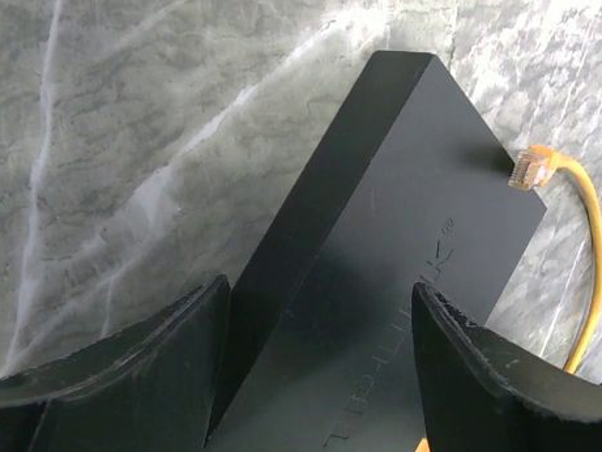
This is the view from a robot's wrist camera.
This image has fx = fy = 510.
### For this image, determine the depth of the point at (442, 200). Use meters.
Roughly 0.160 meters.

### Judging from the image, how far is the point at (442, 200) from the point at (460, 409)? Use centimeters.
About 8.4 centimeters.

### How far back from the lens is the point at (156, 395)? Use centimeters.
I'd say 9.4 centimeters.

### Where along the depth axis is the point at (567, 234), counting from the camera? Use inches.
Maybe 10.8 inches.

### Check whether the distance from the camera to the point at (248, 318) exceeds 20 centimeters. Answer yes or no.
no

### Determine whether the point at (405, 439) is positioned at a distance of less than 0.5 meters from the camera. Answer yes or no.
yes

